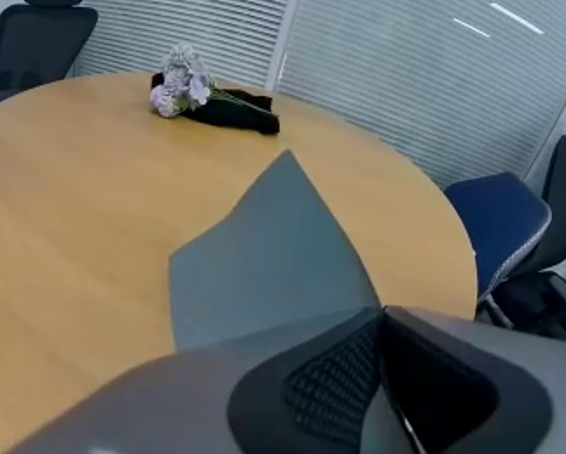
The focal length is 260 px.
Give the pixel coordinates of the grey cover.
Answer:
(268, 252)

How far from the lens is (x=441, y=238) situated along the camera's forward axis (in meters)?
0.388

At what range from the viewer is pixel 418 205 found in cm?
46.3

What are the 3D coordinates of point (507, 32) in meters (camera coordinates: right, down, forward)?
(0.708, -0.654, 0.503)

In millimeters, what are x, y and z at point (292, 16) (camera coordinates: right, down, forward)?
(-16, -686, 723)

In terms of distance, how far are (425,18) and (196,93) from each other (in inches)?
29.22

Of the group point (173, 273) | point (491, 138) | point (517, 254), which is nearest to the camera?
point (173, 273)

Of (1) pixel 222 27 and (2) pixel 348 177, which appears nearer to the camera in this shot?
(2) pixel 348 177

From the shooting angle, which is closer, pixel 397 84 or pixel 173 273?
pixel 173 273

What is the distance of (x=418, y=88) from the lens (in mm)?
732

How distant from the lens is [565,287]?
0.468m

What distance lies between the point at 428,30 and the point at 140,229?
933 mm

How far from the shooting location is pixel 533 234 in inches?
17.74

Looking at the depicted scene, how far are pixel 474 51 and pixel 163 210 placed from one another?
0.978m

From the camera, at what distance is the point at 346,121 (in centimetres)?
88.5

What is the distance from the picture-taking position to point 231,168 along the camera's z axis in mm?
432

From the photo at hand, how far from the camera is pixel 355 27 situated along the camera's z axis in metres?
0.690

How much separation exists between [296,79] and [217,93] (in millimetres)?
404
